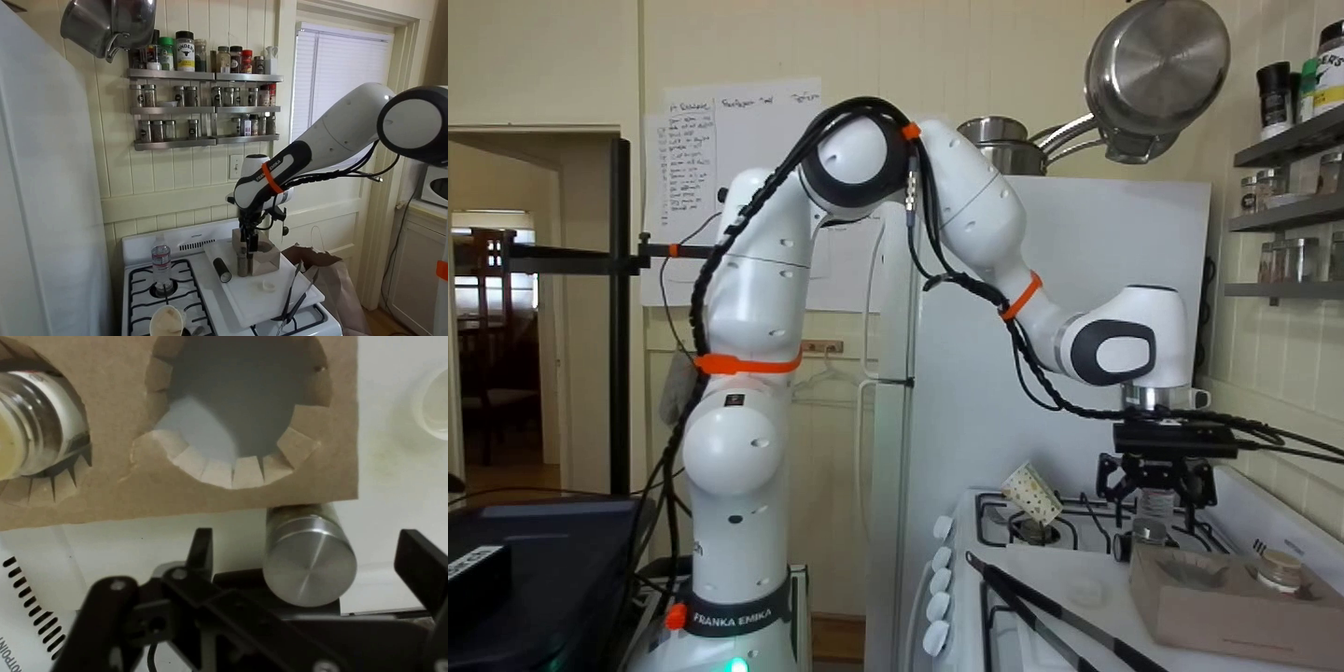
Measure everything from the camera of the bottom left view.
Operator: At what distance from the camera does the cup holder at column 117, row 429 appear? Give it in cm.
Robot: 16.4
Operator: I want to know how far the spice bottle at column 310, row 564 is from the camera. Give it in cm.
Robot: 16.1
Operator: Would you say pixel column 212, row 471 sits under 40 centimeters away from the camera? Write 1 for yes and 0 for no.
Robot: 1
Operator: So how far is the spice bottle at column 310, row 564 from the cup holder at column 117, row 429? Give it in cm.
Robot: 11.2
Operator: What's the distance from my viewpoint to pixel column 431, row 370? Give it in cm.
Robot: 20.2
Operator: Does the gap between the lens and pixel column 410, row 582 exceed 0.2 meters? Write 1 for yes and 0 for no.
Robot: 0
